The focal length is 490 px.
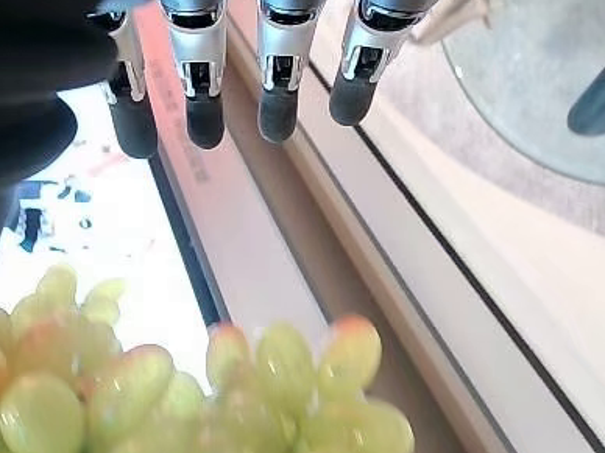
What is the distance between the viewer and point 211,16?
0.138m

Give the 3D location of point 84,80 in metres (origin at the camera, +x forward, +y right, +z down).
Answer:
(0.063, -0.029, -0.019)

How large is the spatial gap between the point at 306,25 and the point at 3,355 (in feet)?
0.429

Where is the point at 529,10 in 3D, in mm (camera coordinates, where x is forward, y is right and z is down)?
(713, 295, -285)

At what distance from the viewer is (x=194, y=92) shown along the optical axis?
0.543 ft

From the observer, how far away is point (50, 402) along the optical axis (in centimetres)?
11.8

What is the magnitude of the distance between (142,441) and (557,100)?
0.755m

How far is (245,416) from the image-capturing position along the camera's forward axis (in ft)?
0.423

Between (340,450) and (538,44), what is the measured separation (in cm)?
73.0

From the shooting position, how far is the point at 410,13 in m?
0.125

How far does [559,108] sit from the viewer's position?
0.734 meters

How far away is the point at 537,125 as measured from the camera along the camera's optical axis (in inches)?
30.47

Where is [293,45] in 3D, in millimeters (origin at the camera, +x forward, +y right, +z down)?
(165, -4, -59)

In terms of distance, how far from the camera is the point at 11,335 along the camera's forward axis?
0.132 meters

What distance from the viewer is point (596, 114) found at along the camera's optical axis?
685mm
